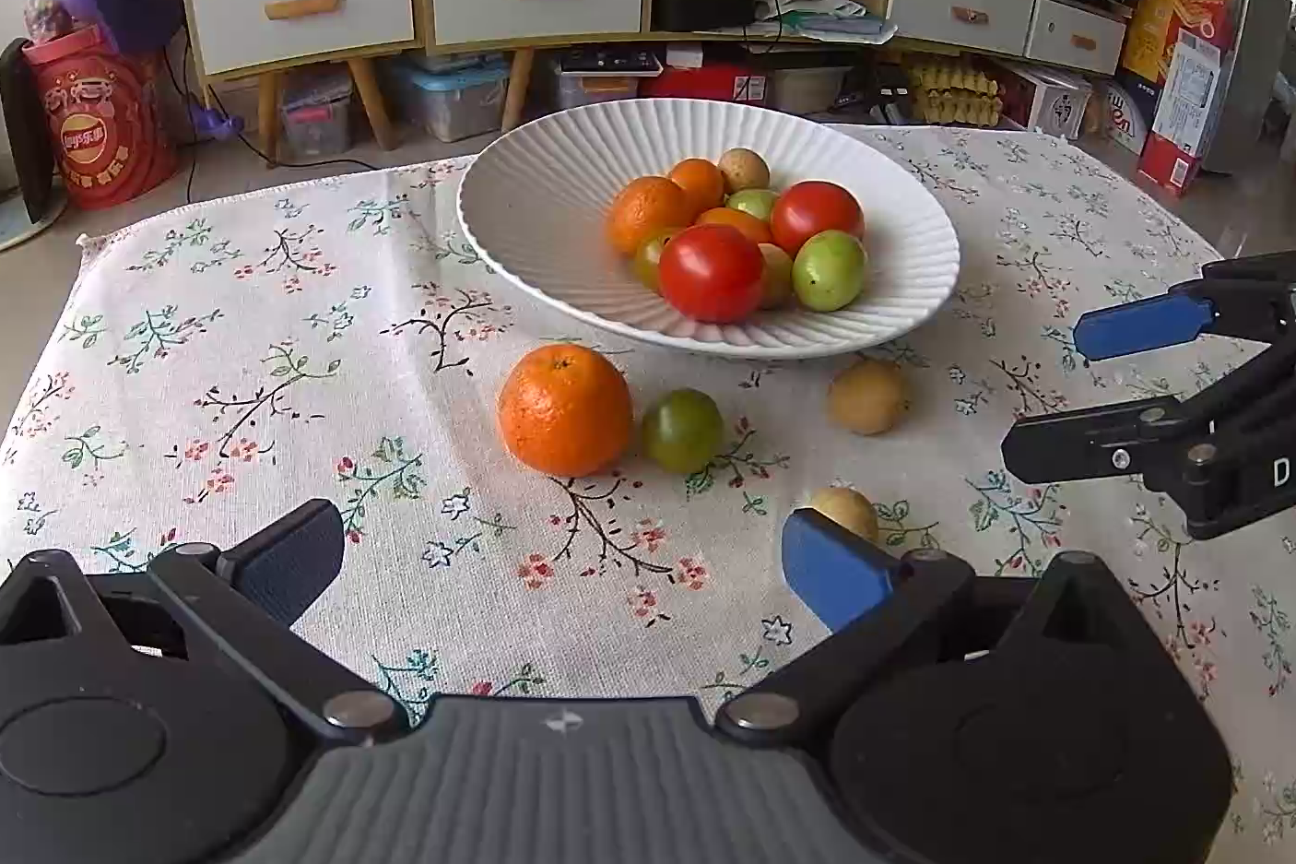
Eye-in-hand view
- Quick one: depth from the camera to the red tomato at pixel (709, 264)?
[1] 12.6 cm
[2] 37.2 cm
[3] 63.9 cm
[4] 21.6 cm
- [4]
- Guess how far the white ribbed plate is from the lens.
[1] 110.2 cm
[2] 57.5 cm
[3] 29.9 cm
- [3]
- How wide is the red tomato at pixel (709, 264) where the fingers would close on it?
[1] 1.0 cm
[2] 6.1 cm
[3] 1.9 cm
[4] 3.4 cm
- [4]
